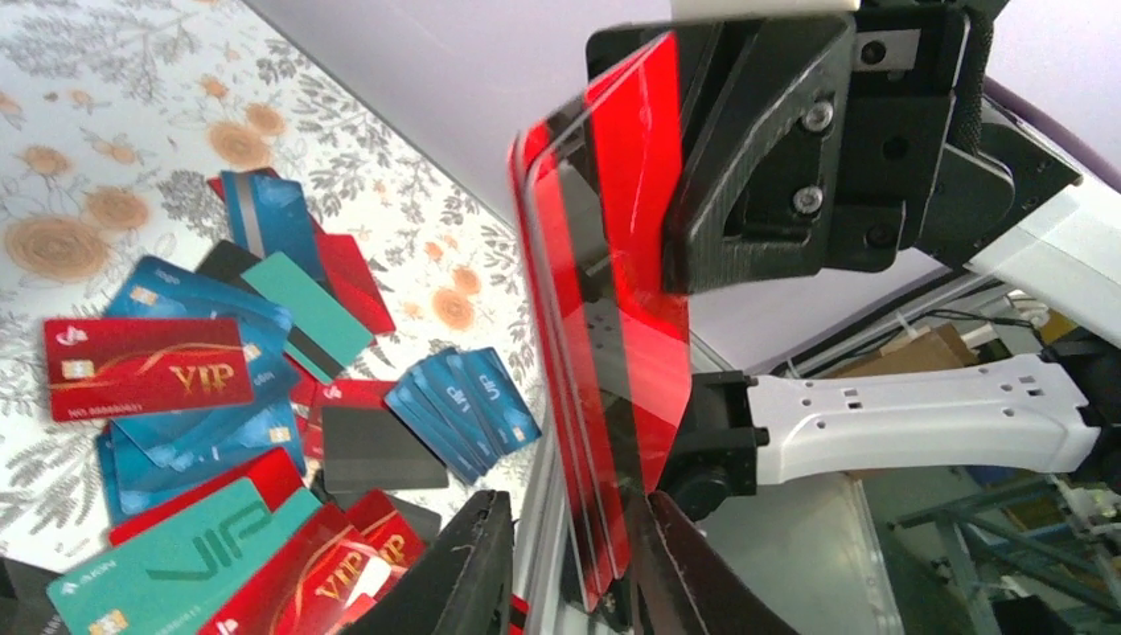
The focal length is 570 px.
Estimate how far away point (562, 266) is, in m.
0.067
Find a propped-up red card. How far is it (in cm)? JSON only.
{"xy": [130, 367], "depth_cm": 28.4}
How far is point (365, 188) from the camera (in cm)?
47.5
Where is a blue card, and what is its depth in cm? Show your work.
Pixel: (266, 205)
Edge pixels: (233, 236), (311, 218)
Size in pixels = √((311 - 233)² + (236 - 218)²) = 80 px
Real size ≈ 5.5 cm
Depth = focal length × real size / size in pixels = 570 × 5.5 / 80 = 39.2 cm
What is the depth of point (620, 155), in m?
0.078
